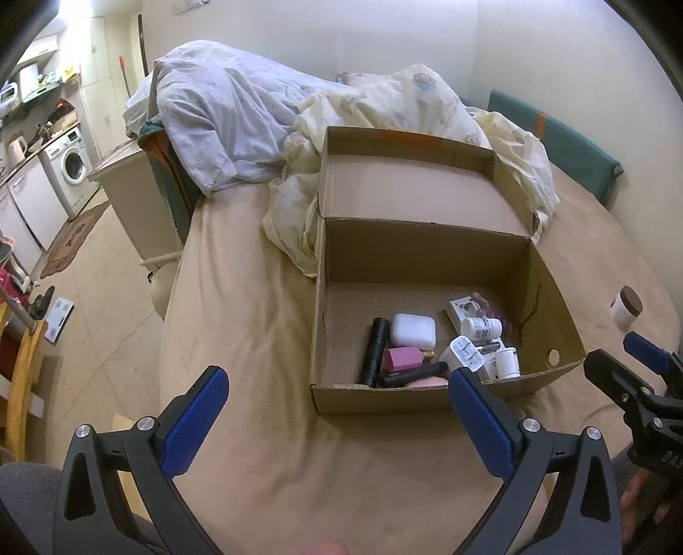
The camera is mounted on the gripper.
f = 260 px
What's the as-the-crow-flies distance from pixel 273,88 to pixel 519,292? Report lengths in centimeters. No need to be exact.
83cm
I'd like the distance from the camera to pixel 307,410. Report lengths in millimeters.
247mm
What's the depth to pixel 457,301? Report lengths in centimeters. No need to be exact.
32cm
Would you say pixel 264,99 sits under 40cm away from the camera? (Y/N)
N
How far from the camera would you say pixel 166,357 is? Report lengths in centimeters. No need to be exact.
28cm
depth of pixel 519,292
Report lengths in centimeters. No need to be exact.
31cm
